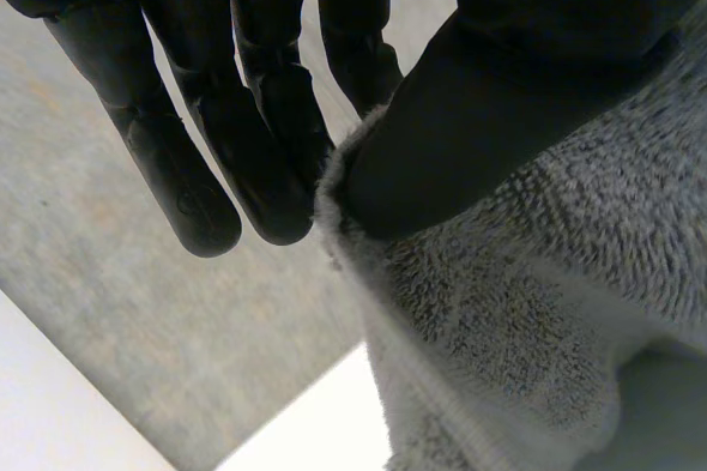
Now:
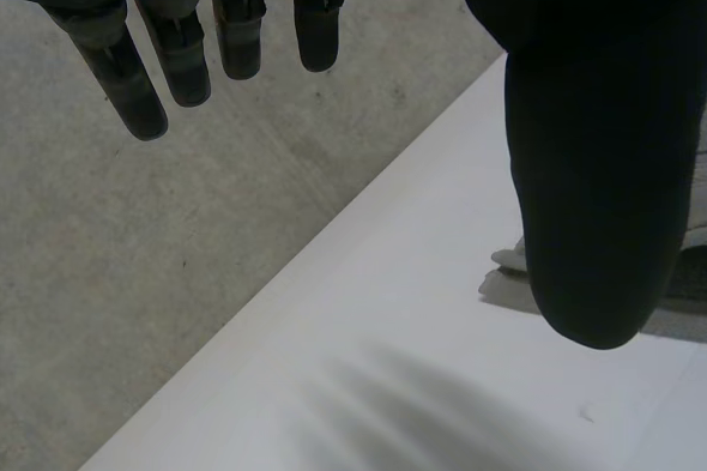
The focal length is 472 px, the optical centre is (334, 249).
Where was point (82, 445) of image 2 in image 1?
[240, 430]
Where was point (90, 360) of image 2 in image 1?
[251, 364]
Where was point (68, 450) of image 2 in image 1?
[231, 432]
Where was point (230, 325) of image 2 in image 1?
[362, 347]
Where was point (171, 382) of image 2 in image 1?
[312, 389]
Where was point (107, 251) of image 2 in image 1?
[270, 278]
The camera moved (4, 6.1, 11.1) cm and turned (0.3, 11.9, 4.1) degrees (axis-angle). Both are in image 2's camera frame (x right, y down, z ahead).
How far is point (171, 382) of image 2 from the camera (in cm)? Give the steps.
In image 1: (312, 389)
Lens distortion: small
With the camera's turn undone = (312, 389) rotated by (-0.3, -11.9, -4.1) degrees = (222, 401)
Shift in x = 222 − 171 = 51 px
Pixels from centre = 222 − 334 = -112 px
Depth = (focal length × move right − pixels from centre × move ahead) / shift = (472 × 4 − (-112) × 11.1) / 51 = (1888 − (-1243.2)) / 51 = 3131.2 / 51 = 61.4 cm
